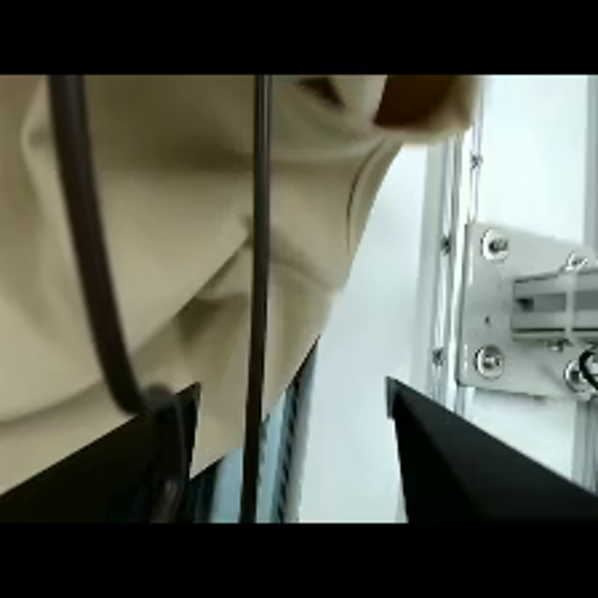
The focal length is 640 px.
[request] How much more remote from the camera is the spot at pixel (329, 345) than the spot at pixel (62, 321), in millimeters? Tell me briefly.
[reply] Looks like 70 mm.
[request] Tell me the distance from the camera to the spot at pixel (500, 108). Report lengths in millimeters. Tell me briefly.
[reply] Depth: 401 mm.
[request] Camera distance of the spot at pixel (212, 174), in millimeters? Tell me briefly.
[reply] Roughly 269 mm from the viewpoint.
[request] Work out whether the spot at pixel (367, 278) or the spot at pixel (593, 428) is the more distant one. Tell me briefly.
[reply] That's the spot at pixel (593, 428).
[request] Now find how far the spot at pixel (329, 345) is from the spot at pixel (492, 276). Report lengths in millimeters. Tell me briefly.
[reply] I'd say 106 mm.
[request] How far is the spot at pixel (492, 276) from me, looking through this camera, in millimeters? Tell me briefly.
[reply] 368 mm.
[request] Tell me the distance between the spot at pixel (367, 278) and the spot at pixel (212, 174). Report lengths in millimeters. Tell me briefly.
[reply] 122 mm or so.
